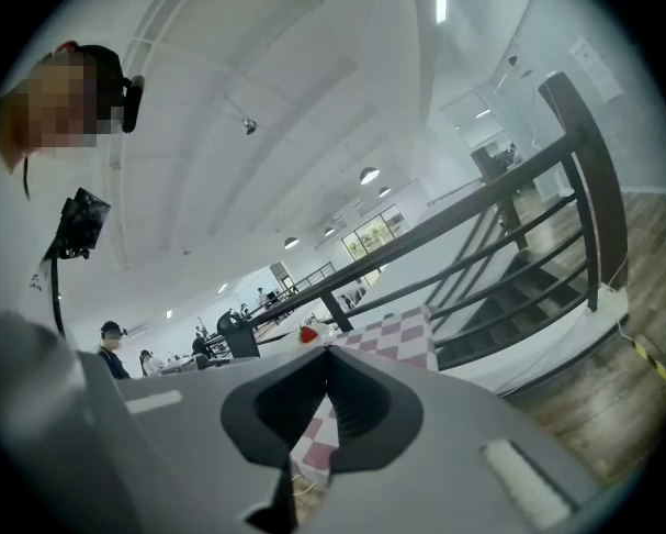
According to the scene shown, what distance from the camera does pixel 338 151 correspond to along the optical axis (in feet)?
13.37

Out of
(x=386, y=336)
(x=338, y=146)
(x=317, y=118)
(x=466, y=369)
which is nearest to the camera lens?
(x=386, y=336)

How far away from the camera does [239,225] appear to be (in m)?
4.87

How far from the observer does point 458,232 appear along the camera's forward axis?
187.3 cm

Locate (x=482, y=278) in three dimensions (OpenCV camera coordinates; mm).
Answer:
(2021, 150, 1817)

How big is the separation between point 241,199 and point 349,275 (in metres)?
4.34

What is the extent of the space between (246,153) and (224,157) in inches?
17.97

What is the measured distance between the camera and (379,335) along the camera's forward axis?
2.124 feet

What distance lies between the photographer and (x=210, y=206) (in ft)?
11.00

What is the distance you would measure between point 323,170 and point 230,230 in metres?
3.42

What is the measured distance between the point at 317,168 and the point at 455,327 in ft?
16.20

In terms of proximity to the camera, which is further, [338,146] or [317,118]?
[338,146]

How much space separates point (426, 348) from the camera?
432 mm

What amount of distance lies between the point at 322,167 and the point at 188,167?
340.9 cm

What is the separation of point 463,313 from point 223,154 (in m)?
4.83

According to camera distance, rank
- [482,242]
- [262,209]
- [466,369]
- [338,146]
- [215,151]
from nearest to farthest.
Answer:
1. [466,369]
2. [482,242]
3. [215,151]
4. [338,146]
5. [262,209]

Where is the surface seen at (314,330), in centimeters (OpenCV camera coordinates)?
(-3.6, 12.3, 31.0)

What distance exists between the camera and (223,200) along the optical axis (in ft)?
11.46

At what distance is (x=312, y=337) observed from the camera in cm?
29.8

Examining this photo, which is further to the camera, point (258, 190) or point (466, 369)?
point (258, 190)

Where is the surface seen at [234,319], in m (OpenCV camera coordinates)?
(-0.821, 0.434, 1.227)

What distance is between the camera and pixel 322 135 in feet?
10.98

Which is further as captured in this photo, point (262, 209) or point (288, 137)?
point (262, 209)
